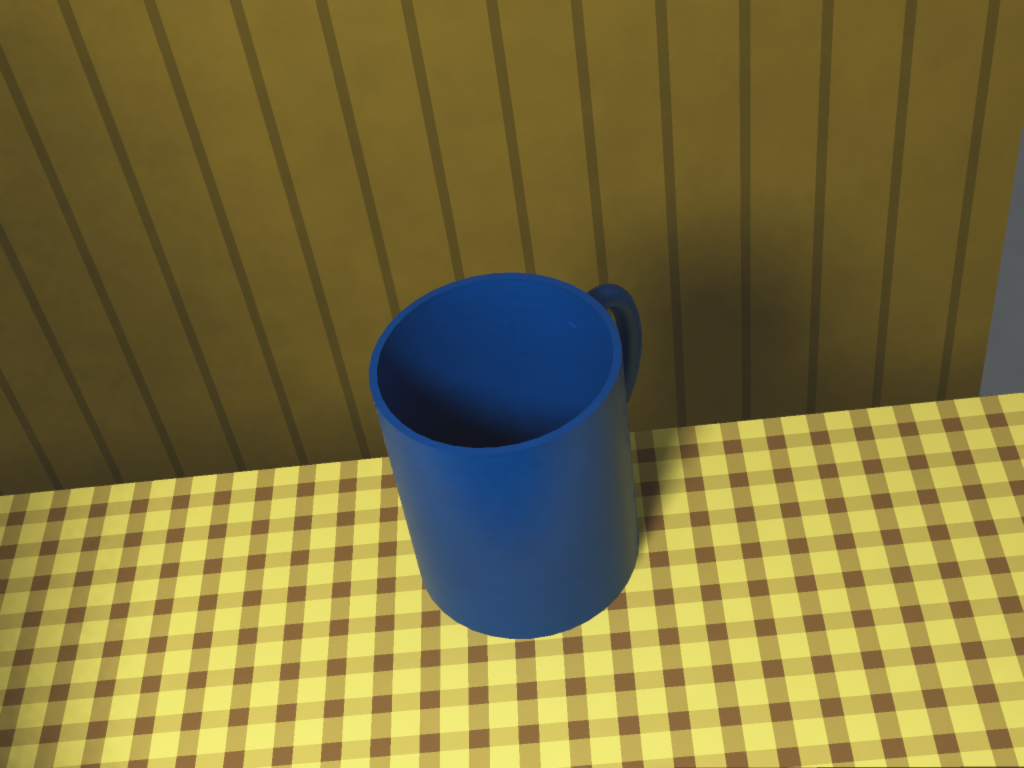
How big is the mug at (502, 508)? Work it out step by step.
Physical size ≈ 14.1 cm
Edges: (501, 637), (506, 273)
Size in pixels = √((506 − 501)² + (637 − 273)²) = 364 px
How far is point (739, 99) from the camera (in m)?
0.91
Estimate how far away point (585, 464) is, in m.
0.52
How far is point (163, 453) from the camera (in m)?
1.12
